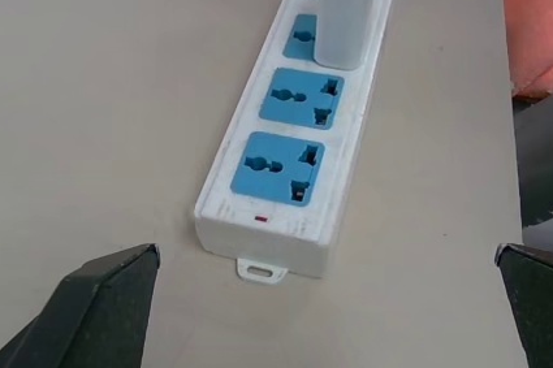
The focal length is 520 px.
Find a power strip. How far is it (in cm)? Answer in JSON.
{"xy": [273, 195], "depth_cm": 21.6}
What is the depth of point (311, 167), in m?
0.222
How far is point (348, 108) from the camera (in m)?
0.238
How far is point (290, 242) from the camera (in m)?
0.213
